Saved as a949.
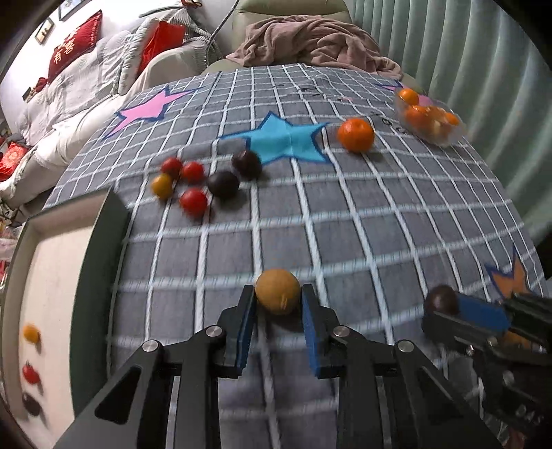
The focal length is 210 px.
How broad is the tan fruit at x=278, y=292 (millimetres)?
24
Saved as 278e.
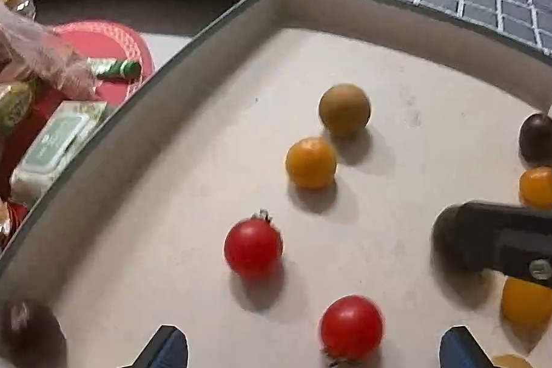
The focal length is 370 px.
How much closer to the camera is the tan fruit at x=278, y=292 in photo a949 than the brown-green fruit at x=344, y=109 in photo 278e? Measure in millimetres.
59
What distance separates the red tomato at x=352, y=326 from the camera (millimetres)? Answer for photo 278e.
116
